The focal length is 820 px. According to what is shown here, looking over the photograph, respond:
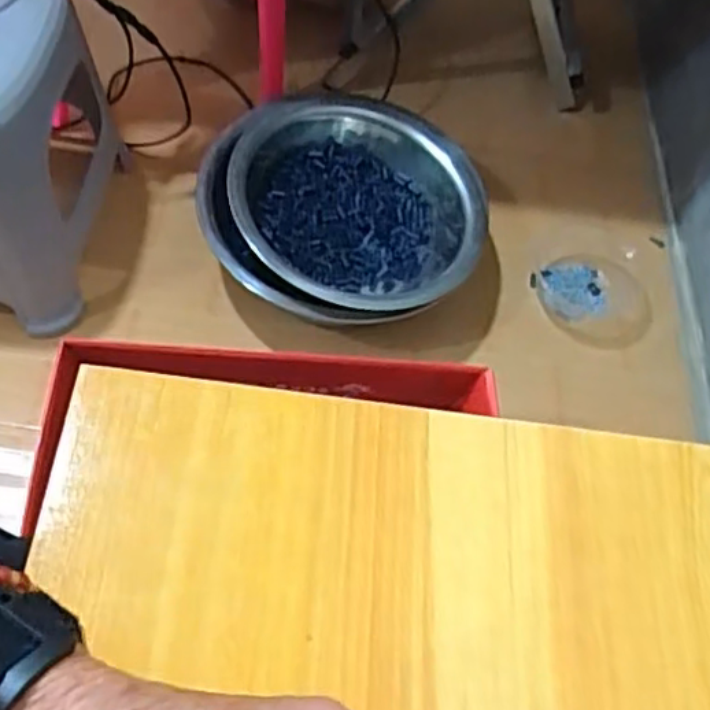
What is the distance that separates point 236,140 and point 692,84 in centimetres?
63.5

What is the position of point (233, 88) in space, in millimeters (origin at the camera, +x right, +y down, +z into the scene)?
(-178, -390, 1166)

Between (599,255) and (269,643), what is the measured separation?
875 mm

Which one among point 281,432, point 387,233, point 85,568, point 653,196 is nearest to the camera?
point 85,568

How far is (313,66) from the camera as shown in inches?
46.10

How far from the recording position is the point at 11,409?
0.87 m

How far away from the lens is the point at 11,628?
23.9 cm

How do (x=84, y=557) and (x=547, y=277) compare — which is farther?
(x=547, y=277)

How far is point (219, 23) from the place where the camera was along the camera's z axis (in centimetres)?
118.5

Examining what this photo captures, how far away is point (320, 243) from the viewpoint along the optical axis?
0.97 m

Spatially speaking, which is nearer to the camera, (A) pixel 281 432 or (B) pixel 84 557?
(B) pixel 84 557

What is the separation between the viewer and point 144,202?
3.341 feet

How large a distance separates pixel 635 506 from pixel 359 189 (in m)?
0.71

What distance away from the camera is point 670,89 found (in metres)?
1.17

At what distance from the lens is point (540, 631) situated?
1.092 ft

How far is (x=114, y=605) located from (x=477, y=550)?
0.478ft

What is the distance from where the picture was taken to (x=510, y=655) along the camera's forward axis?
326 millimetres

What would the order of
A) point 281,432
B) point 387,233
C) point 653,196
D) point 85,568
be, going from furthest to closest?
point 653,196 → point 387,233 → point 281,432 → point 85,568

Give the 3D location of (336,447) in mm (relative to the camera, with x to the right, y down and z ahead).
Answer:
(-9, 39, 353)

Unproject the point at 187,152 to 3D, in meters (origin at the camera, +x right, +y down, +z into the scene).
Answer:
(-0.225, -0.270, 1.064)

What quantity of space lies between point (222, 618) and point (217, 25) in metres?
1.07

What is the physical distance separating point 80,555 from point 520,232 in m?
0.86
